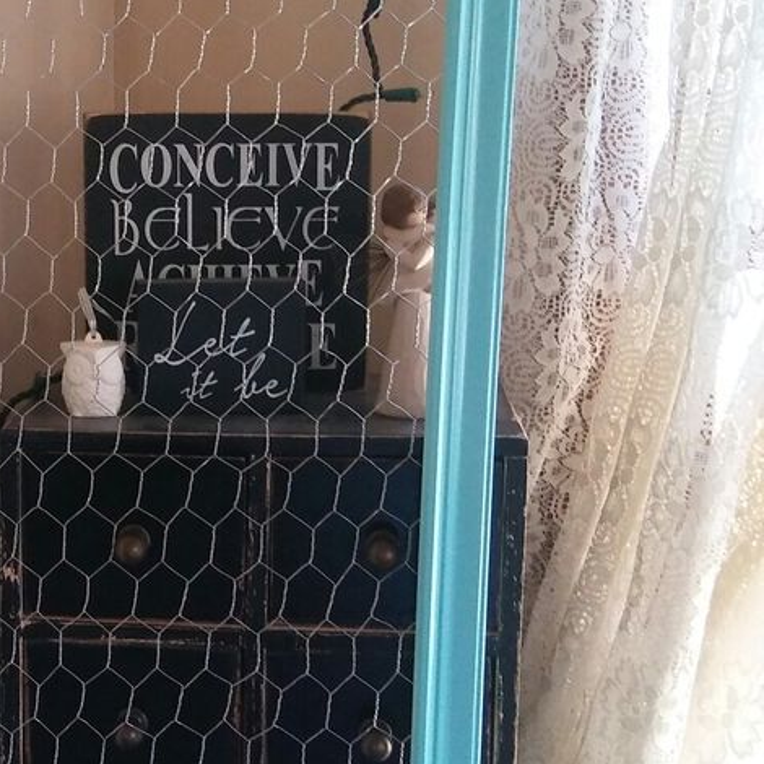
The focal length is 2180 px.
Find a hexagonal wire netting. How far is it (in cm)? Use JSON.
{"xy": [195, 511], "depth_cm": 117.0}
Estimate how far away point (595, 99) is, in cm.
124.1
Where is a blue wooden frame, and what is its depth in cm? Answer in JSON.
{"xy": [451, 397], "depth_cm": 111.2}
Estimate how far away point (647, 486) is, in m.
1.234
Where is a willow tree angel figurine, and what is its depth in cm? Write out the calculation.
Pixel: (405, 298)
Edge pixels: (403, 415), (405, 182)
Apparent size = √((405 - 403)² + (415 - 182)²) = 233 px
True size ≈ 12.8 cm
Distance from the camera = focal length · true size / apparent size = 2180 · 12.8 / 233 = 119.8 cm
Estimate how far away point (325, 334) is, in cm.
125.3
